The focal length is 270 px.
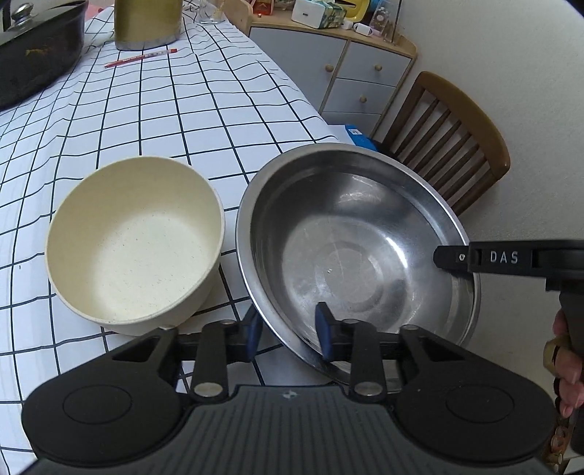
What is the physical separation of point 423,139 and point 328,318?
0.879m

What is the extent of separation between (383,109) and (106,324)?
1063 millimetres

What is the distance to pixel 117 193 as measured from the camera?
0.512 ft

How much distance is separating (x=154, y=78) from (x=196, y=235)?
28.9cm

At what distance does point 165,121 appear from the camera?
0.846ft

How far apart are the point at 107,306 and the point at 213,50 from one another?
1.462ft

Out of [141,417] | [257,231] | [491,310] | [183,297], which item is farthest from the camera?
[491,310]

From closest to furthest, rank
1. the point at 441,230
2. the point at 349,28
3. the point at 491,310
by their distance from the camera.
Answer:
the point at 441,230
the point at 349,28
the point at 491,310

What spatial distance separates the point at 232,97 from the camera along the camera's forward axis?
0.307 metres

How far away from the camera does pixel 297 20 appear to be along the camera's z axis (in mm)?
533

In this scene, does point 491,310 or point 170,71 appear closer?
point 170,71

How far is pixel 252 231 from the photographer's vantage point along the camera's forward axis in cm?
15.6

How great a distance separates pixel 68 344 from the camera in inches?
5.05

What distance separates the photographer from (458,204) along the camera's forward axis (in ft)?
2.126

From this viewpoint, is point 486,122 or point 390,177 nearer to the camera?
point 390,177

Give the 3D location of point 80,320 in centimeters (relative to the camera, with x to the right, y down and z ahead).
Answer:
(-14.4, 5.2, 14.0)

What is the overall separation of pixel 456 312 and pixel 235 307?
0.161m

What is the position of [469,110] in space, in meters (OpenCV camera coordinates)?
(0.519, -0.389, 0.595)

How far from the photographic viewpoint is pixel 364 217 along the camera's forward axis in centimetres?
23.6

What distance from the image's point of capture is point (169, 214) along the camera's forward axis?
18.9cm

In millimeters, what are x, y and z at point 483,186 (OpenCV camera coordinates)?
(492, -147, 561)

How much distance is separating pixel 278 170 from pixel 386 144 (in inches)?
35.10

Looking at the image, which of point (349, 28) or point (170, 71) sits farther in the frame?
point (349, 28)
